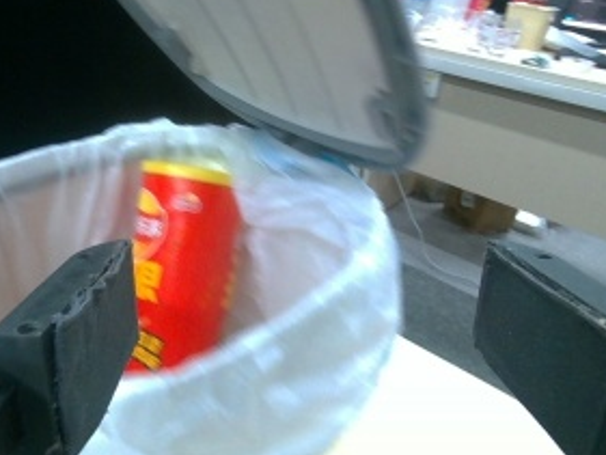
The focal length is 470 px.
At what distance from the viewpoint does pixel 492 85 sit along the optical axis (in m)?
1.44

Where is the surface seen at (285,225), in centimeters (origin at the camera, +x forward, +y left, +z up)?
(29.9, 1.2, 0.1)

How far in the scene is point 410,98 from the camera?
0.619 ft

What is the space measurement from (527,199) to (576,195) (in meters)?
0.13

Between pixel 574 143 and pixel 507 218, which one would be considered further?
pixel 507 218

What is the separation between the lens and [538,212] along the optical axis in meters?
1.52

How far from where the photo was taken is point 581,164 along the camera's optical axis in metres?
1.39

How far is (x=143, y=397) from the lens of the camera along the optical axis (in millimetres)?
137

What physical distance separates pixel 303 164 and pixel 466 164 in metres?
1.43

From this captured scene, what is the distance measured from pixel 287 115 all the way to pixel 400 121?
0.09 meters

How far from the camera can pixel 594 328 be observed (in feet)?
0.23

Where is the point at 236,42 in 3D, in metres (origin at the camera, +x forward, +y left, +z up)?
(0.242, 0.035, 0.097)

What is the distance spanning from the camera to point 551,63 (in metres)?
1.45

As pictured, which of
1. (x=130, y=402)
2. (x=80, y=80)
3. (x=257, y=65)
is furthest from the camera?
(x=80, y=80)

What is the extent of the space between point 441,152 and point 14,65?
127.6 cm

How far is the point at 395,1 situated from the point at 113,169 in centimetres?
19.6

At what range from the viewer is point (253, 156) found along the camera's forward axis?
29.8 centimetres

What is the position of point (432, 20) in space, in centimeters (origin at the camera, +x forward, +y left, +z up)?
(166.9, -44.5, 71.8)

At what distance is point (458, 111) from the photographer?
1536 millimetres

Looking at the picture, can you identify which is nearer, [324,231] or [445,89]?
[324,231]

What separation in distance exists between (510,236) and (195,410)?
204.8 cm

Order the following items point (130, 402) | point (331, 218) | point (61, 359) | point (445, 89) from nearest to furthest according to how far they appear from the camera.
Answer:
point (61, 359)
point (130, 402)
point (331, 218)
point (445, 89)

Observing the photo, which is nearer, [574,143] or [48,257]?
[48,257]
